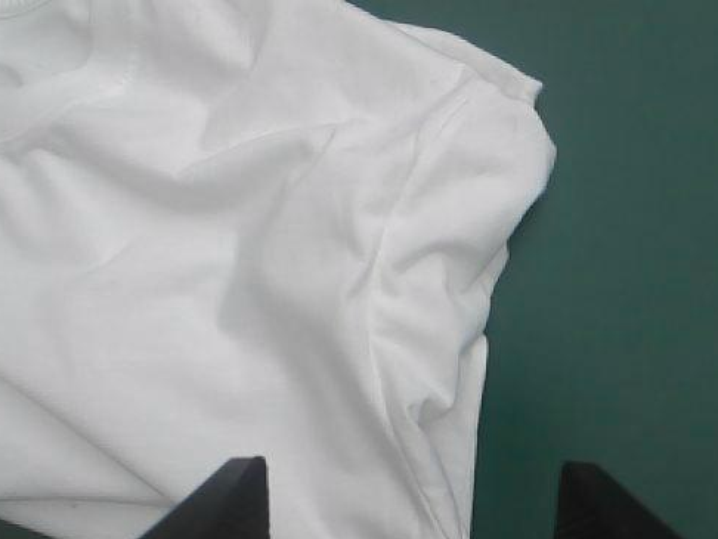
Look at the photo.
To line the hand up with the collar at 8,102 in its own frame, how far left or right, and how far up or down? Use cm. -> Left: 18.2 cm; up: 4.8 cm
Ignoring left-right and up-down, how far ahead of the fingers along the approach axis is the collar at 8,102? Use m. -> 0.244 m
